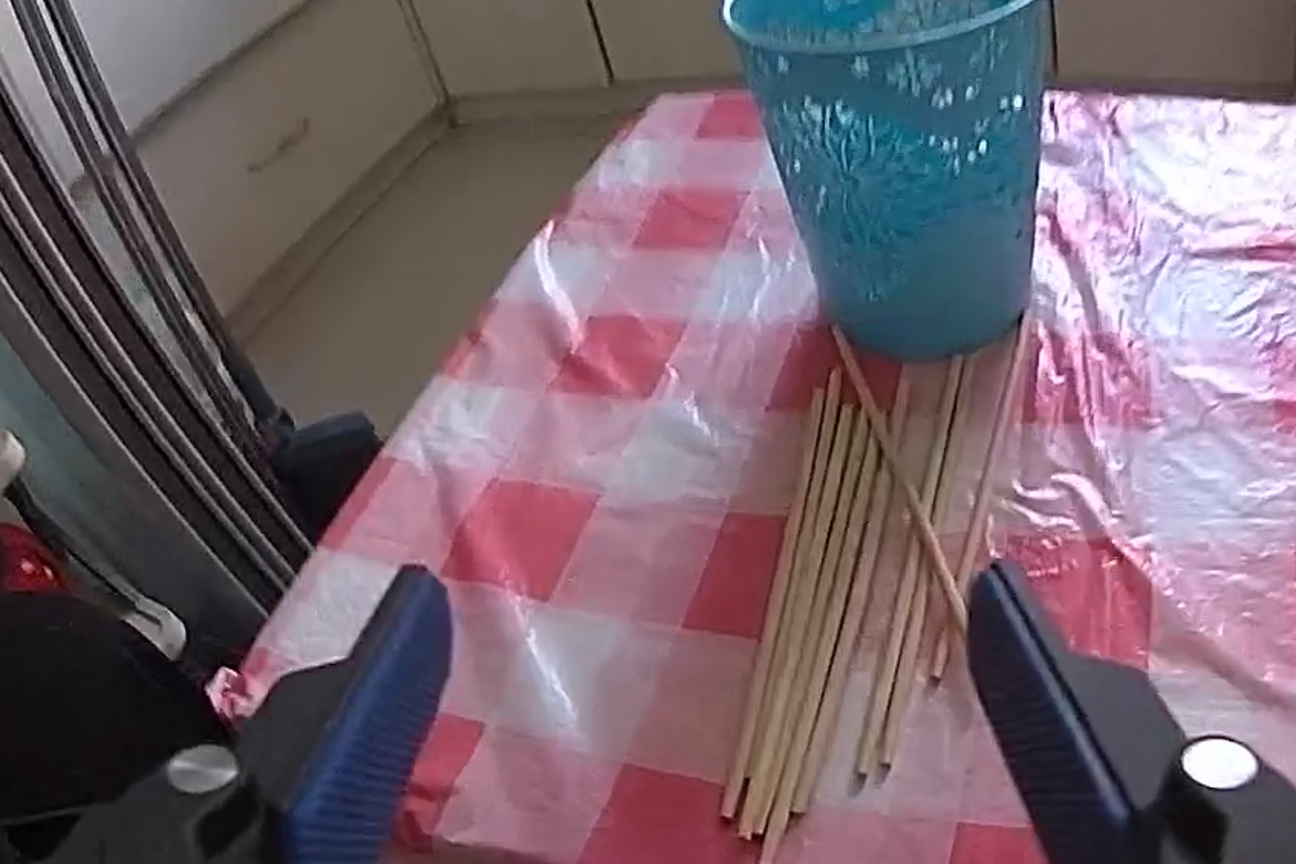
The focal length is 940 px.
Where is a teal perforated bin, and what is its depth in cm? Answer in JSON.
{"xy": [891, 51], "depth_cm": 29.9}
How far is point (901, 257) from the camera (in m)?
0.367
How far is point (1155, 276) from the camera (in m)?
0.410
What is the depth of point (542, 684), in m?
0.316
